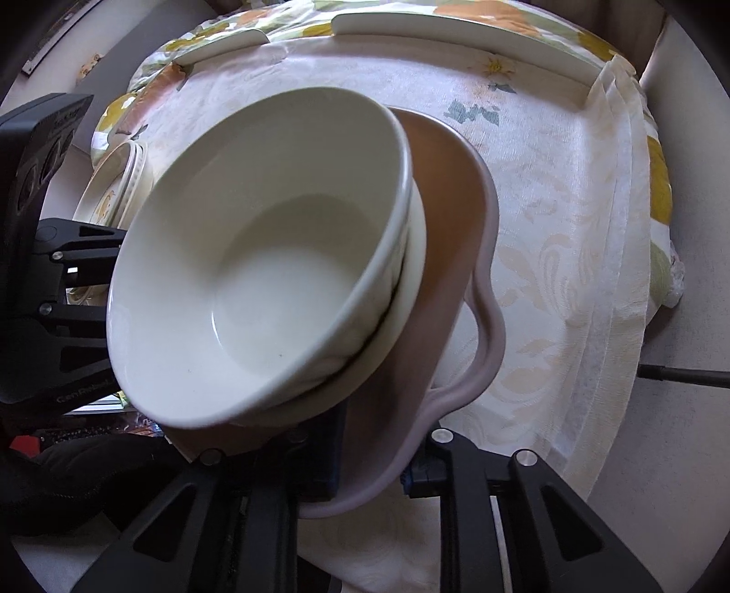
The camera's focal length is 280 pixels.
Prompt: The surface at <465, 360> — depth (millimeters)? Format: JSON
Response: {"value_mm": 112}

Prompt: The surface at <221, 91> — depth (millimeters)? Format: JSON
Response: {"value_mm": 202}

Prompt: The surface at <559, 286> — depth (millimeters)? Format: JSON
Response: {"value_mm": 108}

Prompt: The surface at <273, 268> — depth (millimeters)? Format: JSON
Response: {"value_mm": 110}

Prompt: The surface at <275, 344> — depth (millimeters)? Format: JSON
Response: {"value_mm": 100}

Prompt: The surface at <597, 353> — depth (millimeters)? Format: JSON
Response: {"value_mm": 94}

